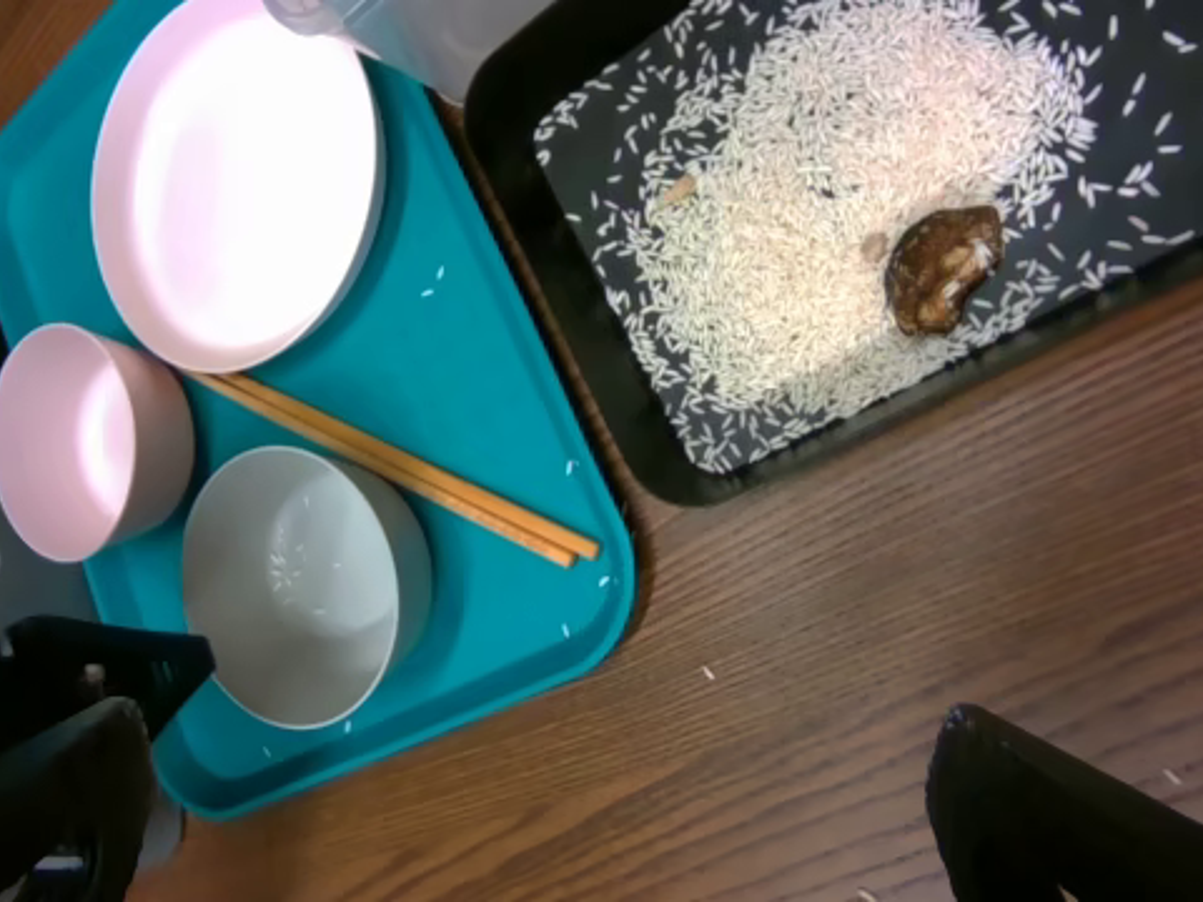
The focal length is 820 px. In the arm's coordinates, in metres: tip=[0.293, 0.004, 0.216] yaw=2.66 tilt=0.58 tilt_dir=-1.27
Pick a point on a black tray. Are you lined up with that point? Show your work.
Black tray: at (590, 46)
Going straight down, the gripper lands at: (795, 526)
Offset right in the picture ≈ -0.078 m
Offset up in the picture ≈ 0.184 m
Picture right, in the arm's axes = (cos(yaw), sin(yaw)) = (cos(2.66), sin(2.66)) = (-0.886, 0.463)
Picture up, in the arm's axes = (-sin(yaw), cos(yaw)) = (-0.463, -0.886)
Move = offset right × picture right + offset up × picture up = -0.078 × (-0.886, 0.463) + 0.184 × (-0.463, -0.886) = (-0.016, -0.199) m
New position = tip + move = (0.293, 0.004) + (-0.016, -0.199) = (0.277, -0.195) m
Length of the move = √((-0.016)² + (-0.199)²) = 0.200 m
Lined up (within 0.02 m)? 0.200 ≥ 0.02, so no
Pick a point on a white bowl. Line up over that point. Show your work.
White bowl: at (239, 136)
Going straight down, the gripper lands at: (795, 526)
Offset right in the picture ≈ -0.270 m
Offset up in the picture ≈ 0.179 m
Picture right, in the arm's axes = (cos(yaw), sin(yaw)) = (cos(2.66), sin(2.66)) = (-0.886, 0.463)
Picture up, in the arm's axes = (-sin(yaw), cos(yaw)) = (-0.463, -0.886)
Move = offset right × picture right + offset up × picture up = -0.270 × (-0.886, 0.463) + 0.179 × (-0.463, -0.886) = (0.156, -0.284) m
New position = tip + move = (0.293, 0.004) + (0.156, -0.284) = (0.449, -0.280) m
Length of the move = √(0.156² + (-0.284)²) = 0.324 m
Lined up to begin with (within 0.02 m)? 0.324 ≥ 0.02, so no
